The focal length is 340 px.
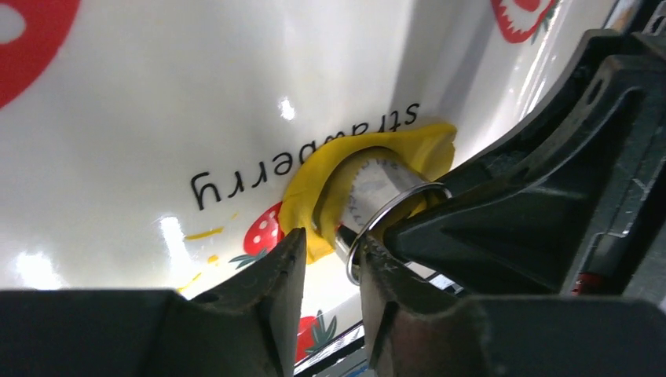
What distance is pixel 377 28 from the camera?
12.1 cm

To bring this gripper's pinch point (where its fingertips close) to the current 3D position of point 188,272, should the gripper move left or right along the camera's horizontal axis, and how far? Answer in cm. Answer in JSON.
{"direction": "left", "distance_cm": 6.0}

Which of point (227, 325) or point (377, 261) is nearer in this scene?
point (227, 325)

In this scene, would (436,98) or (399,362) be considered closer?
(399,362)

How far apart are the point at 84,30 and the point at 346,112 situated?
87 mm

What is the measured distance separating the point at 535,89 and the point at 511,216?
12.6 cm

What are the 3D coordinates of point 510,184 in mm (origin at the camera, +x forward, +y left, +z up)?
(122, -64, 3)

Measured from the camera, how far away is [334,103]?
0.430 ft

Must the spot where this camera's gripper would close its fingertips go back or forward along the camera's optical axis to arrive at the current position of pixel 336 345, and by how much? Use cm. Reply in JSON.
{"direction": "forward", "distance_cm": 14.8}

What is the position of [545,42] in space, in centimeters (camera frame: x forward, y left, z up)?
(18.7, -11.8, 8.4)

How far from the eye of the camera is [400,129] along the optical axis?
0.163 m

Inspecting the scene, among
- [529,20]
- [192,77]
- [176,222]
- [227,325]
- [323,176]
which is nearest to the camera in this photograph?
[227,325]

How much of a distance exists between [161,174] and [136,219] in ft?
0.063

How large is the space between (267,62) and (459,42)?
0.299 feet

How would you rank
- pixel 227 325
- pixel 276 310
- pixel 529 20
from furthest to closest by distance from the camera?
pixel 529 20 → pixel 276 310 → pixel 227 325

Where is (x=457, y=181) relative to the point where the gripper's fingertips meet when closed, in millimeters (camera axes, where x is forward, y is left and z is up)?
(19, -64, 24)

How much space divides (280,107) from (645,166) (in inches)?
4.36

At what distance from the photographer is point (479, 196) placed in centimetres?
13.3

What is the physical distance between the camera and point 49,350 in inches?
1.21

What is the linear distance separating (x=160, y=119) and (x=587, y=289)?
0.163 meters

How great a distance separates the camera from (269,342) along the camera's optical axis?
67 mm

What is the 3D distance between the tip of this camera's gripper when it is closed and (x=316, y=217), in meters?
0.013

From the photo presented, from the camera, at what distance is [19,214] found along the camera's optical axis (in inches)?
3.65

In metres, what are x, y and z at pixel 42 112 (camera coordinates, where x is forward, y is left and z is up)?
(0.082, 0.071, 0.019)

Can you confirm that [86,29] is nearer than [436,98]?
Yes

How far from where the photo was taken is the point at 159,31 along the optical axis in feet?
0.279

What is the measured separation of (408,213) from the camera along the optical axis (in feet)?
0.520
